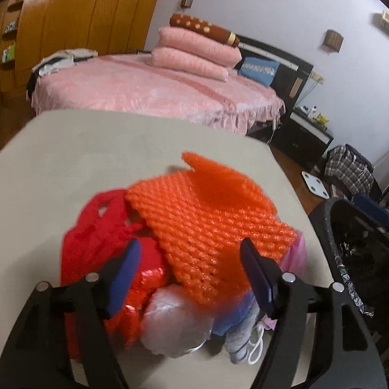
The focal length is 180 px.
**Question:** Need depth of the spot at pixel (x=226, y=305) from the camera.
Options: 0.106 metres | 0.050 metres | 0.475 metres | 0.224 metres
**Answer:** 0.106 metres

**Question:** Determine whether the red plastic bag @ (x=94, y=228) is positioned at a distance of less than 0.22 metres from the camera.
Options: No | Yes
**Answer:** Yes

